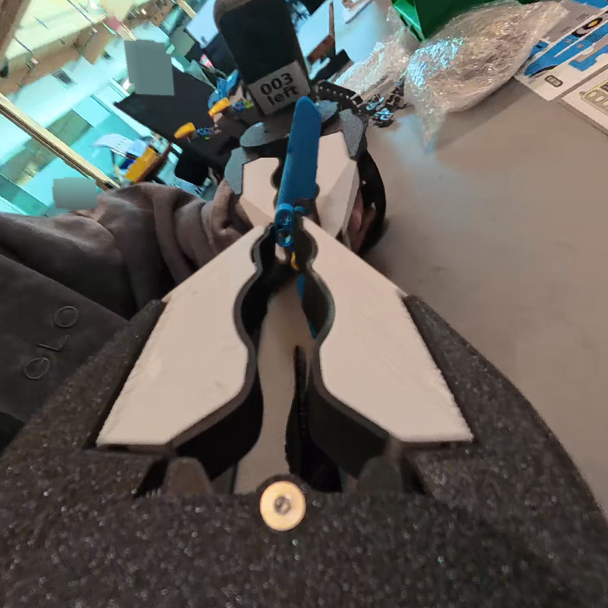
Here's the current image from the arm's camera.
Point column 117, row 192 has a depth from the camera of 45.9cm.
Point column 555, row 252 has a depth from the camera of 20.4cm.
Point column 446, row 180 has a depth from the camera of 29.5cm.
Point column 462, row 127 has a depth from the camera of 31.9cm.
Point column 538, row 71 has a depth from the camera of 28.9cm.
Point column 190, row 206 has a depth from the camera of 45.1cm.
The Euclidean distance from point column 538, row 71 to point column 117, row 192 measures 45.8cm.
